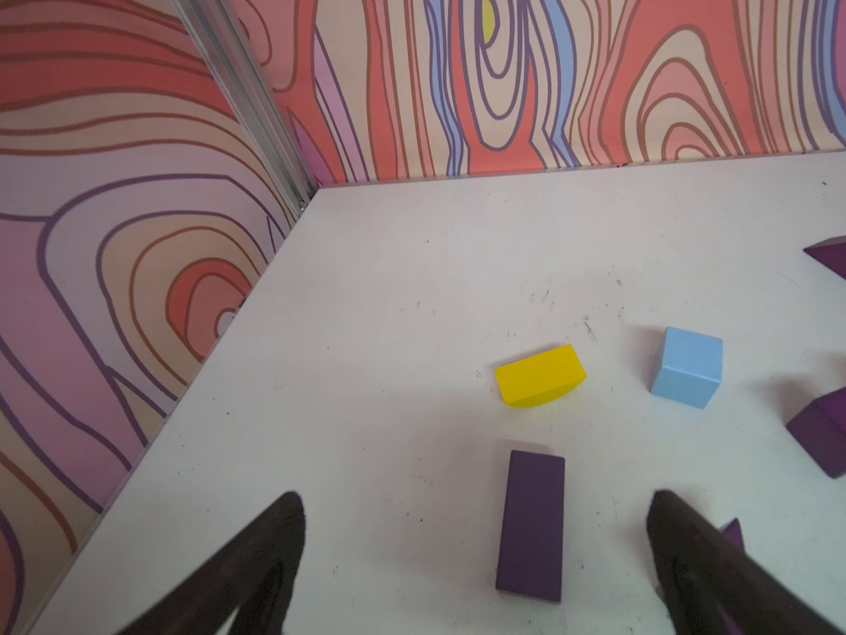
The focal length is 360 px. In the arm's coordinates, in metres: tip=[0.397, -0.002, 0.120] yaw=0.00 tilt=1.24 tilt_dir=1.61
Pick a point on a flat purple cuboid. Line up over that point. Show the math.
Flat purple cuboid: at (530, 524)
Going straight down, the gripper lands at: (499, 582)
Gap right in the picture ≈ 0.017 m
Gap up in the picture ≈ 0.022 m
Picture right, in the arm's axes = (cos(yaw), sin(yaw)) = (cos(0.00), sin(0.00)) = (1.000, 0.000)
Picture up, in the arm's axes = (-sin(yaw), cos(yaw)) = (0.000, 1.000)
Move = gap right × picture right + gap up × picture up = 0.017 × (1.000, 0.000) + 0.022 × (0.000, 1.000) = (0.017, 0.022) m
Target = tip + move = (0.397, -0.002) + (0.017, 0.022) = (0.414, 0.020) m
Length of the move = √(0.017² + 0.022²) = 0.028 m
Already lined up (within 0.02 m)? 0.028 ≥ 0.02, so no
